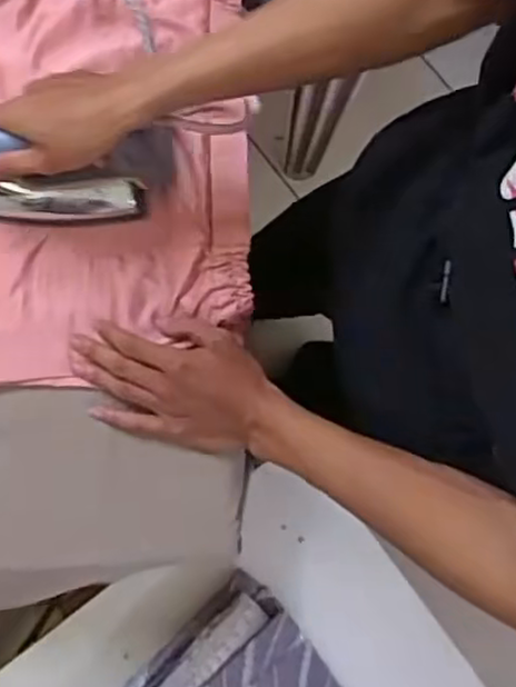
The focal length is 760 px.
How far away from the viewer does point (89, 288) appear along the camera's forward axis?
2.092 ft

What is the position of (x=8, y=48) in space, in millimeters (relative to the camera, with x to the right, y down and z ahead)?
(-227, -268, 648)

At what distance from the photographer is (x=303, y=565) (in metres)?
0.767

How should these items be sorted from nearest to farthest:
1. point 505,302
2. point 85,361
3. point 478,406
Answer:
point 505,302
point 478,406
point 85,361

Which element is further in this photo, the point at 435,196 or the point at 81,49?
the point at 81,49

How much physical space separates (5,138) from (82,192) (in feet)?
0.336

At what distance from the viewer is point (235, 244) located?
0.638 m

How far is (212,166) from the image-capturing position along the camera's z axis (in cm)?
63.8

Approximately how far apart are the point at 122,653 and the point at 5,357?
29.5 cm

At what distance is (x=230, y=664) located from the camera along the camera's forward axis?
2.396 feet

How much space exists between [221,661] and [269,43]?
1.738 feet

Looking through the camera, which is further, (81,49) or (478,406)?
(81,49)

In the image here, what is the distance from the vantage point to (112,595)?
747mm

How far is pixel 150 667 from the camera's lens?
0.727 meters

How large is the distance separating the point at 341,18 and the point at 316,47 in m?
0.024

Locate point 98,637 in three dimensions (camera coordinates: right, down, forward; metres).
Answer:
(-0.147, 0.260, 0.734)

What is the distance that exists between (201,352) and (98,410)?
0.324ft

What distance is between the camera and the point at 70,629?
28.84 inches

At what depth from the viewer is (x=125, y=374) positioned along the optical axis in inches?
24.24

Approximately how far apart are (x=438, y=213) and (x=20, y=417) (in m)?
0.368

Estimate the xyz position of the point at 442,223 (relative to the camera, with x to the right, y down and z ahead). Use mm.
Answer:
(116, -78, 488)

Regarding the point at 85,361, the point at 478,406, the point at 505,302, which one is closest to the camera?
the point at 505,302
